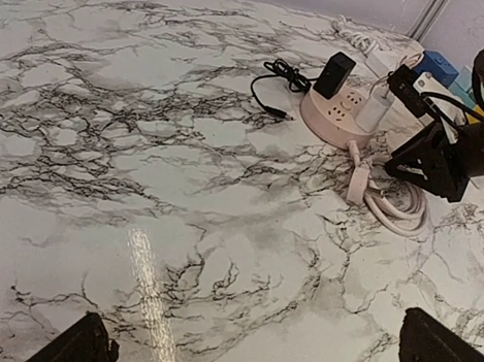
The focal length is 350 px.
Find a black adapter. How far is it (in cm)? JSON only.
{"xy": [340, 65], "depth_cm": 39.2}
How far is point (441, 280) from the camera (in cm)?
32.4
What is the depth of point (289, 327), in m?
0.245
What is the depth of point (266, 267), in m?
0.275
